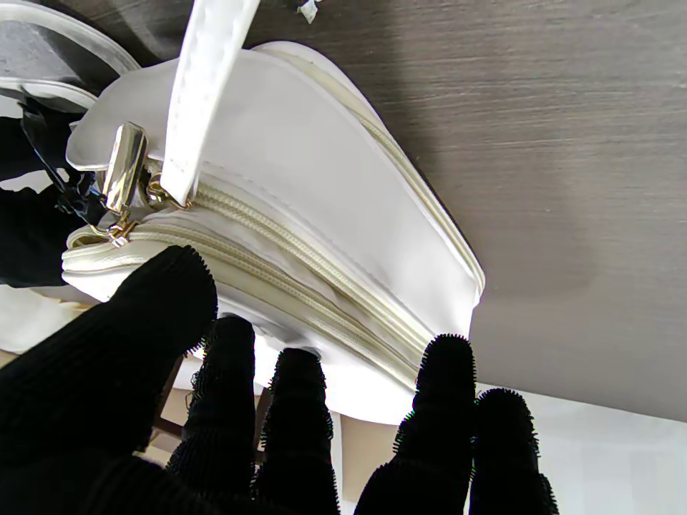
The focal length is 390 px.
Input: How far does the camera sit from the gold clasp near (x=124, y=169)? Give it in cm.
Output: 12.1 centimetres
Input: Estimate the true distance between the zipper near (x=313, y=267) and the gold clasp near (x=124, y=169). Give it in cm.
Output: 7.4 centimetres
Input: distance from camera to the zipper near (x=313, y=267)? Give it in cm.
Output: 15.0 centimetres
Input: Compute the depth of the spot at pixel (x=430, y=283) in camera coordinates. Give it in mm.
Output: 210 millimetres
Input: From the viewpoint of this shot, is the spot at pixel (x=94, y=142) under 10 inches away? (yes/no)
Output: Yes
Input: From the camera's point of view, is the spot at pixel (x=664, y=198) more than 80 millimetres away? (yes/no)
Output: Yes
